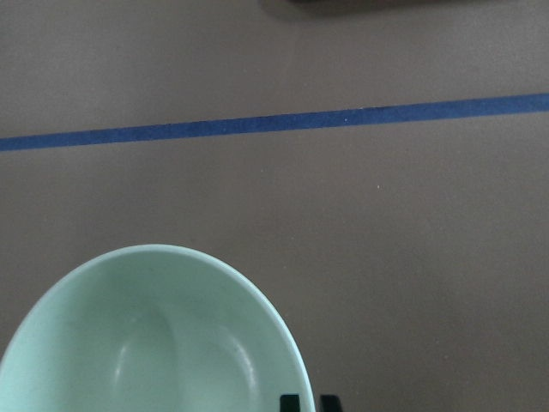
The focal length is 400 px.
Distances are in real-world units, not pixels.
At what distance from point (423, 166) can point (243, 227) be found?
4.00 inches

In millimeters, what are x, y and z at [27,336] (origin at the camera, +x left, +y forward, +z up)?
(111, 176, -59)

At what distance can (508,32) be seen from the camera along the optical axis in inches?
8.42

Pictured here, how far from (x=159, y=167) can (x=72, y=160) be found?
0.211 feet

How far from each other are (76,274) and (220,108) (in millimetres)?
126

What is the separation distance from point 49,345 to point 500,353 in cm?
20.6

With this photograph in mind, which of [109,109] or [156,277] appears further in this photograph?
[109,109]

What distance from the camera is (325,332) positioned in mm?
197

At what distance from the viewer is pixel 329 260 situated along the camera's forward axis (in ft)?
0.67

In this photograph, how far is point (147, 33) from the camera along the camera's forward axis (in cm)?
27.3

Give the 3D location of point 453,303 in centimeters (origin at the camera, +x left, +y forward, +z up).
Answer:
(-8.3, 18.6, -4.6)

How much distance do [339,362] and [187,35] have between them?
8.72 inches

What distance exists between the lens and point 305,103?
0.760 ft

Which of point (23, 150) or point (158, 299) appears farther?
point (23, 150)

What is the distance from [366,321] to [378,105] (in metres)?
0.12

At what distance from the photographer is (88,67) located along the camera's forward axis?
0.911ft

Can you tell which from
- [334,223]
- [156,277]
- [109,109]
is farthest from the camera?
[109,109]

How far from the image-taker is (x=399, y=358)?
0.19 m

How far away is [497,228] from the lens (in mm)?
190

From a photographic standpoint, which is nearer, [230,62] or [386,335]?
[386,335]

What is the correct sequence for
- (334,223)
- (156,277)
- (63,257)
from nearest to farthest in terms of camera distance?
(156,277), (334,223), (63,257)

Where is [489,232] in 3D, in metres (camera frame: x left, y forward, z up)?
(-0.103, 0.191, -0.013)

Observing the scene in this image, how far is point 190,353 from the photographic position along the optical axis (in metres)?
0.20
